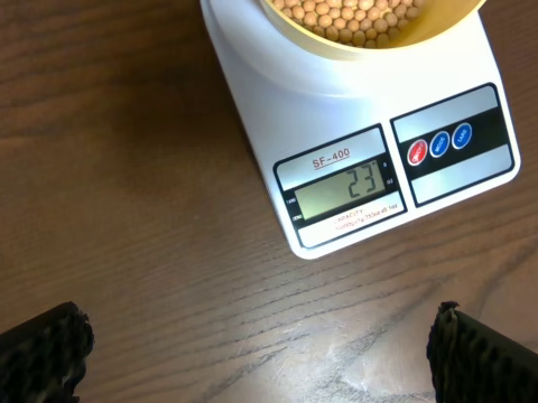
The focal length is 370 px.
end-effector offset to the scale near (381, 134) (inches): right 2.7, then up 0.6, then forward 5.3
